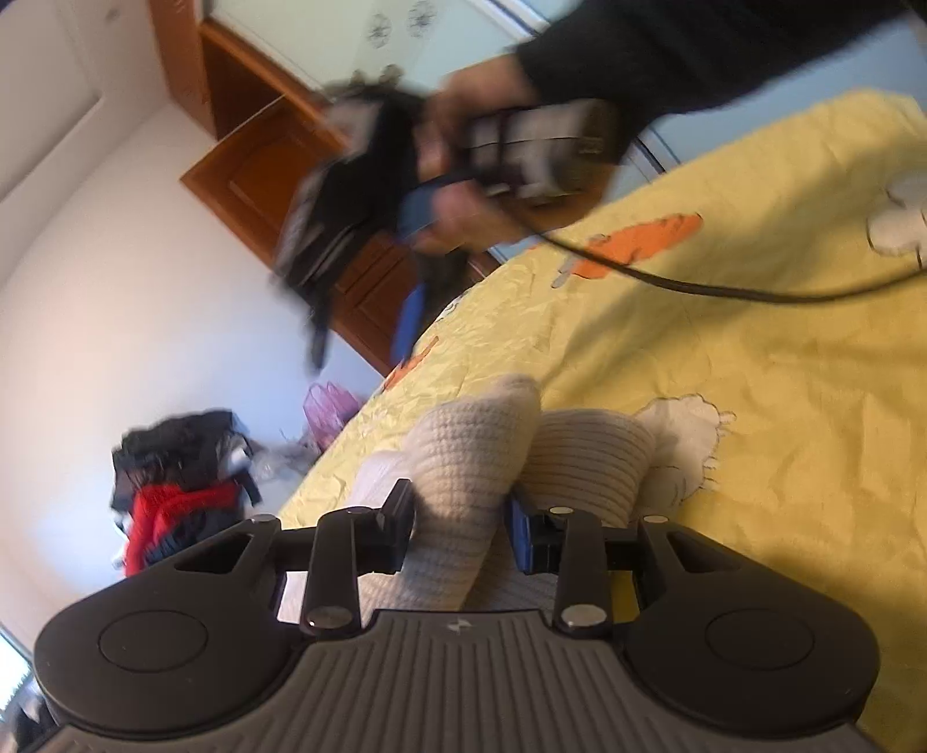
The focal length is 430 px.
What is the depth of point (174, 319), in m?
2.006
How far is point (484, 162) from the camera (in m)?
0.184
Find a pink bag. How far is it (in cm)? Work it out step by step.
Position in the image: (329, 406)
Edge pixels: (307, 431), (343, 388)
Size in pixels = √((343 - 307)² + (431 - 388)²) = 56 px
Physical size ≈ 28.3 cm
Distance from the camera = focal length × physical size / size in pixels = 430 × 28.3 / 56 = 217.3 cm
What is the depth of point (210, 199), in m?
2.052
